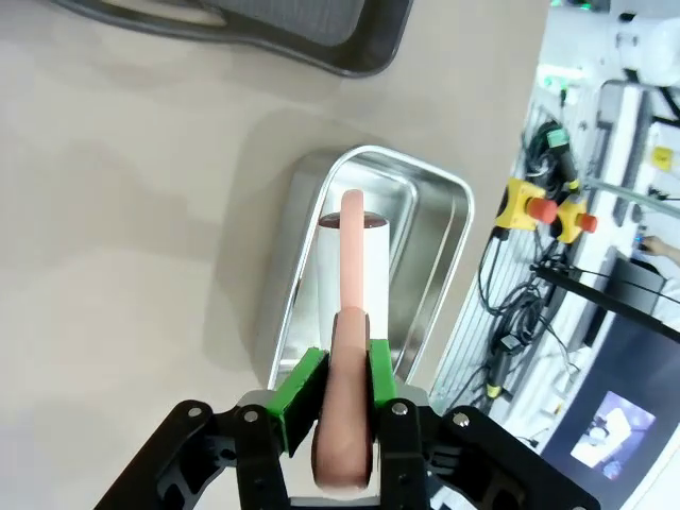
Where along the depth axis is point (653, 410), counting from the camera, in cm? Point (653, 410) sits about 65.3 cm away.
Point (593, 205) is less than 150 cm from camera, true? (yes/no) yes
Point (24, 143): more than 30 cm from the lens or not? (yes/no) no
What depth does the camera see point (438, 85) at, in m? 0.274 m, roughly.
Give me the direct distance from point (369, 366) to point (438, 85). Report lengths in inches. approx 9.1 in
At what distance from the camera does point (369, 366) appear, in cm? Somewhere near 14.1 cm.
